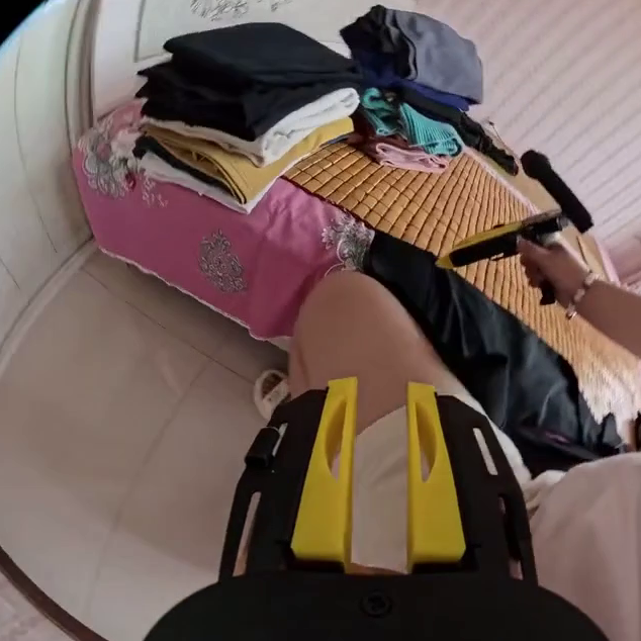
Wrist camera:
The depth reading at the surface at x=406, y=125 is 692 millimetres.
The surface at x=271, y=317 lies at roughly 768 millimetres from the camera.
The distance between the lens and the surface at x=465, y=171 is 1090 millimetres.
